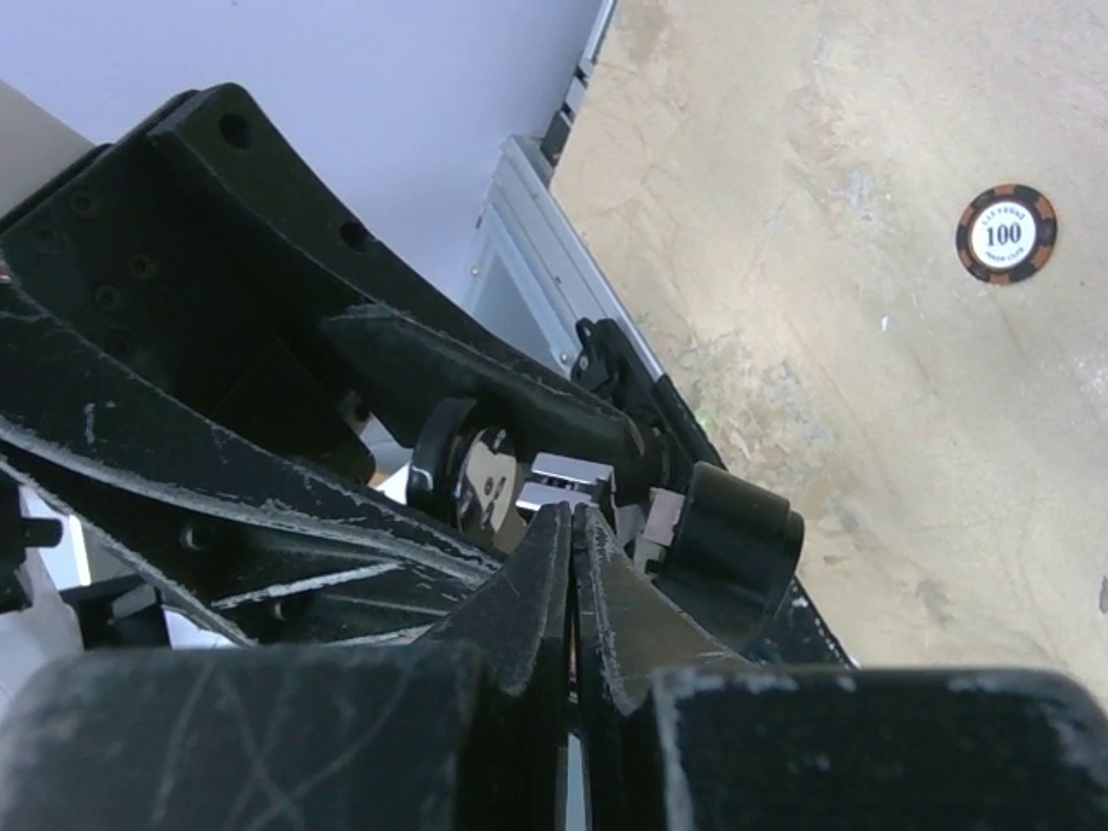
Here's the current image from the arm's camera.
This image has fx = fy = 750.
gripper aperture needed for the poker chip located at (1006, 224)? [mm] around 38 millimeters
